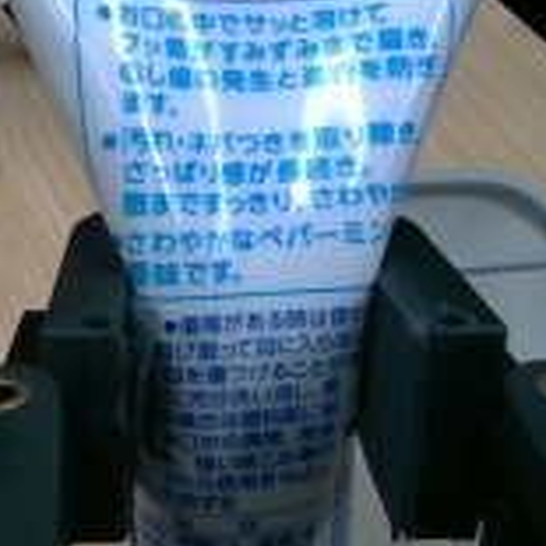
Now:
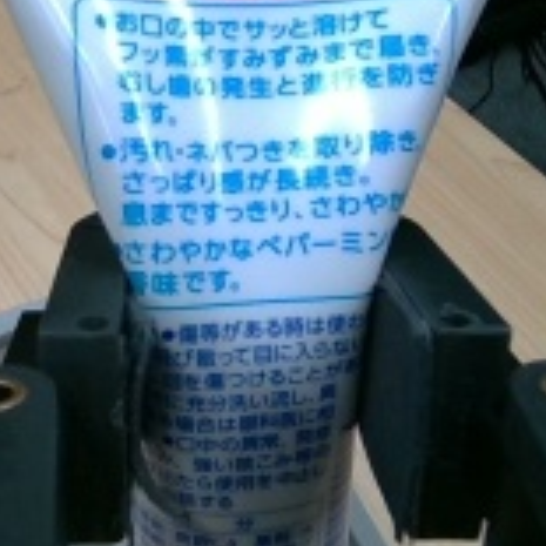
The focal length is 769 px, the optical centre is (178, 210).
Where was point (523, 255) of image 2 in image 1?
out of view
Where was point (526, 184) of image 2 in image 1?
out of view
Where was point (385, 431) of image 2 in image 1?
on the gripper
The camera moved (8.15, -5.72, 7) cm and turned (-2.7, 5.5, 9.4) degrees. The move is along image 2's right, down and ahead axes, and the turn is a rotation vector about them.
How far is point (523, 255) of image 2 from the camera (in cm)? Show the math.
Same point in image 1: out of view, so can't triangulate
Depth by eye ≈ 37.1 cm
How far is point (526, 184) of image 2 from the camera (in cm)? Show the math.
Same point in image 1: out of view, so can't triangulate
Depth by eye ≈ 40.6 cm
